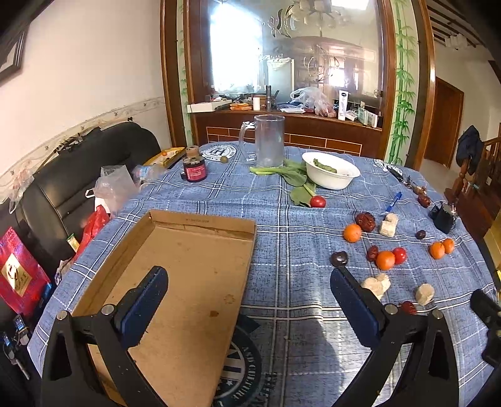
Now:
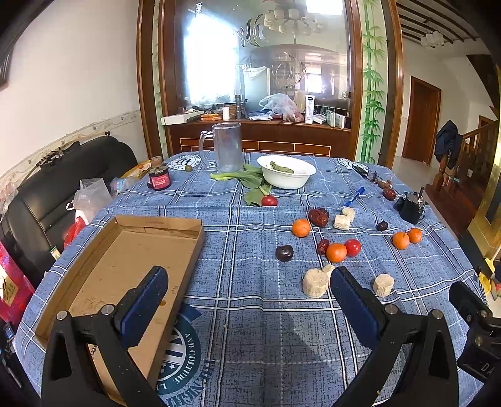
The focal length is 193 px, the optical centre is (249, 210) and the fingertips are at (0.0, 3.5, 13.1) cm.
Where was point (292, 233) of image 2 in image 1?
[343, 238]
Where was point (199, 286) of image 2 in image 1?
[254, 294]
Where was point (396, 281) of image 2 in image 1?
[434, 290]
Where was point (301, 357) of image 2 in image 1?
[357, 364]
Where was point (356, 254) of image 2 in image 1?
[402, 262]
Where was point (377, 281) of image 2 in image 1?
[421, 291]
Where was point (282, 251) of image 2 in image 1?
[338, 257]
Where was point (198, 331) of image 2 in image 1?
[258, 344]
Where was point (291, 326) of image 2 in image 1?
[348, 335]
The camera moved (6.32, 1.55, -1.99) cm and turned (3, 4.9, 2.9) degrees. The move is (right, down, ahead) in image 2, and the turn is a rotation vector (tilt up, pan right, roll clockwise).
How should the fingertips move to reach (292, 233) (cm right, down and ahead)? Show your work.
Same point in image 1: (343, 238)
Lens distortion: too large to triangulate
Estimated depth ≈ 33.7 cm
Right of the camera ≈ 7.7 cm
Down from the camera ≈ 4.0 cm
From the fingertips = (right, down, depth) − fingertips = (7.7, 4.0, 33.7) − (0.0, 3.5, 13.1) = (7.7, 0.5, 20.6) cm
Between the fingers? no
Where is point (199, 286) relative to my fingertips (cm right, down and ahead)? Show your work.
Same point in image 1: (254, 294)
Lens distortion: too large to triangulate
Estimated depth ≈ 24.9 cm
Right of the camera ≈ -7.1 cm
Down from the camera ≈ 10.6 cm
From the fingertips = (right, down, depth) − fingertips = (-7.1, 10.6, 24.9) − (0.0, 3.5, 13.1) = (-7.1, 7.1, 11.8) cm
Between the fingers? no
